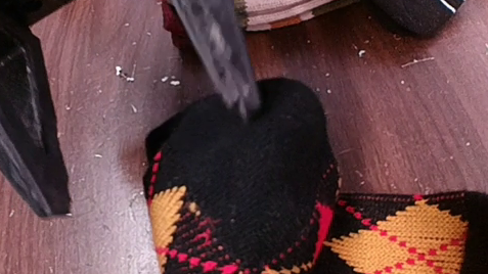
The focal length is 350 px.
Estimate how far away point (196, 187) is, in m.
0.082
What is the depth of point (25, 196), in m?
0.073
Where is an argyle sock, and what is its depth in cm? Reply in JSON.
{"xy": [241, 193], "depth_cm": 7.8}
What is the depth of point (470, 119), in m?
0.121
